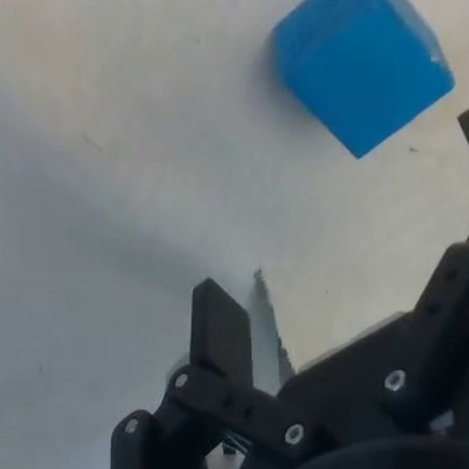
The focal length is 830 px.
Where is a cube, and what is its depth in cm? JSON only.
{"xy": [363, 63], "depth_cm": 31.8}
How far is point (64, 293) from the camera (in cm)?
45.6
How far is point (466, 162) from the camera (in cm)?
40.1
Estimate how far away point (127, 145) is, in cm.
39.4
